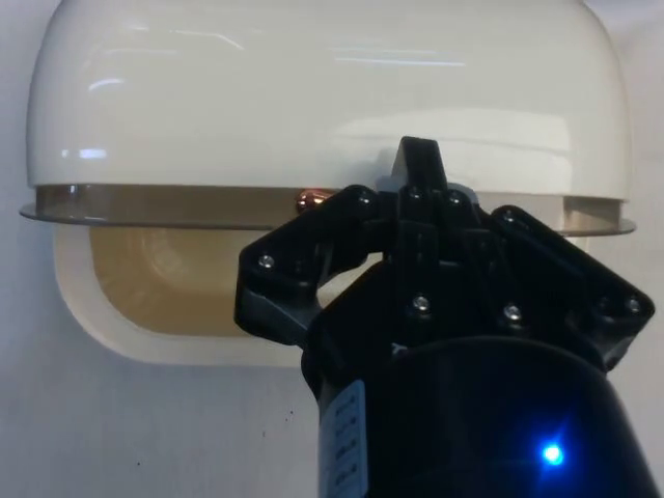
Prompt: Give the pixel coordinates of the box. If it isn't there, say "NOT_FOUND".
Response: 72,280

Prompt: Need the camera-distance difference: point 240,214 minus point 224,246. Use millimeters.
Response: -249 mm.

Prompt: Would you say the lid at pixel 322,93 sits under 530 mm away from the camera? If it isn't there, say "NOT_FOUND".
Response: Yep.

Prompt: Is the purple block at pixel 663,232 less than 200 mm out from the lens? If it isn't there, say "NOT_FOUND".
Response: NOT_FOUND

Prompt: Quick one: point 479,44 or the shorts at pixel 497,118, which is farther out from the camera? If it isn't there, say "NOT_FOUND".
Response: NOT_FOUND

